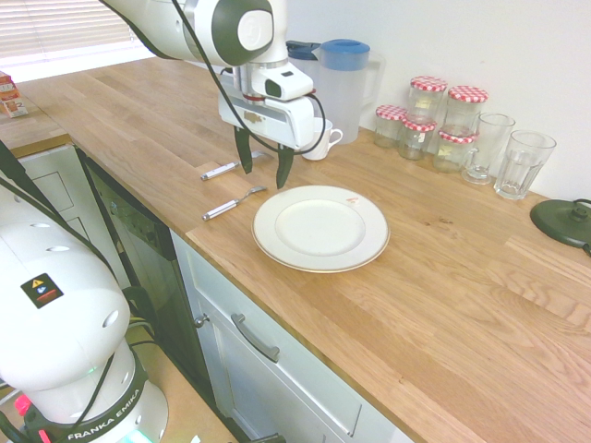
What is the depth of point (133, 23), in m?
0.465
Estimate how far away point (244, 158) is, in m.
0.693
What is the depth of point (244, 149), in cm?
68.0
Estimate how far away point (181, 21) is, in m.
0.444
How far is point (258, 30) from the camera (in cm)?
45.7
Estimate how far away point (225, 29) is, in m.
0.427
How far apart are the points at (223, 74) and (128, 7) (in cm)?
21.4
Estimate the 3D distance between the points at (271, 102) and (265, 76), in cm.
4.0
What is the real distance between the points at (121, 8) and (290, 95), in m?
0.232
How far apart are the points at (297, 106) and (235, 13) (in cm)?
15.7
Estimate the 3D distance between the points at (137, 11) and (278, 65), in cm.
19.6
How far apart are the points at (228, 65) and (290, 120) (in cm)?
12.7
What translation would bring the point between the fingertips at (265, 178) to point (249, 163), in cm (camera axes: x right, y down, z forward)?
-3.1, -3.0, 1.0
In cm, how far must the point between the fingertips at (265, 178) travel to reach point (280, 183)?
5.2
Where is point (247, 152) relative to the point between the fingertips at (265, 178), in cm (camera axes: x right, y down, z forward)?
-3.3, -4.8, -0.7
